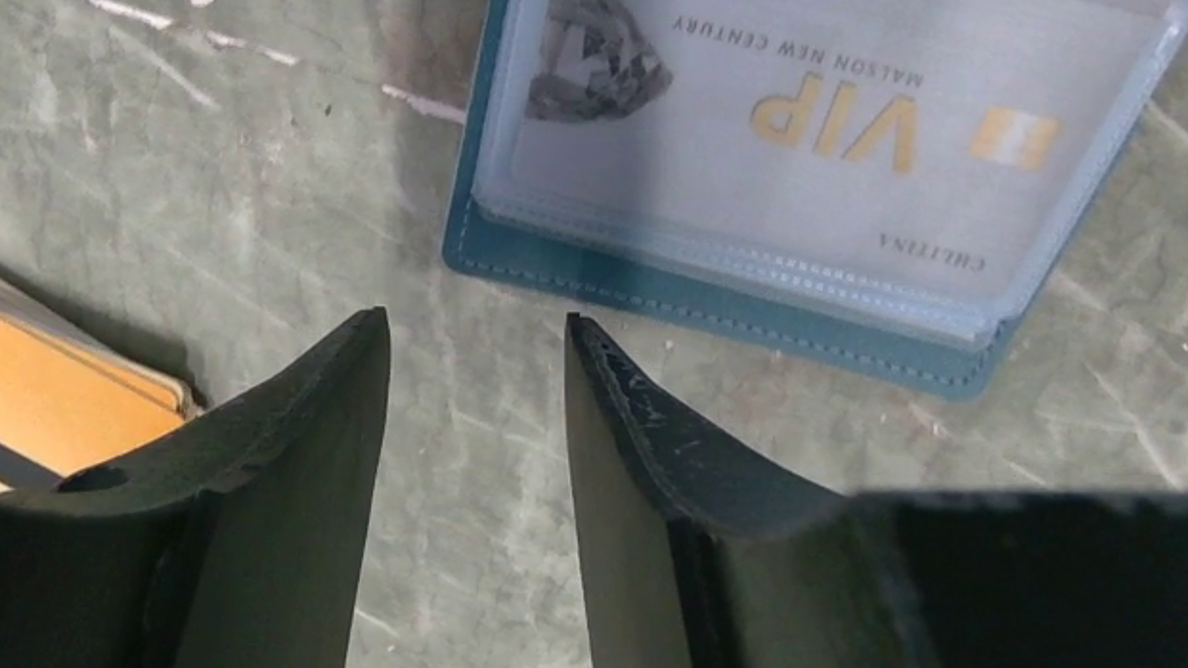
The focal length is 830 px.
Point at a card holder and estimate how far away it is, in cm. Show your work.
Position in the image: (823, 58)
Edge pixels: (490, 10), (1109, 168)
Apparent size = √((1109 - 490)² + (168 - 10)²) = 639 px
Actual size ≈ 9.9 cm
Distance = focal length × actual size / apparent size = 830 × 9.9 / 639 = 12.9 cm
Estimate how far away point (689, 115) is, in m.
0.13
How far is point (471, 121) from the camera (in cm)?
14.4
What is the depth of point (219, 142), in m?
0.16
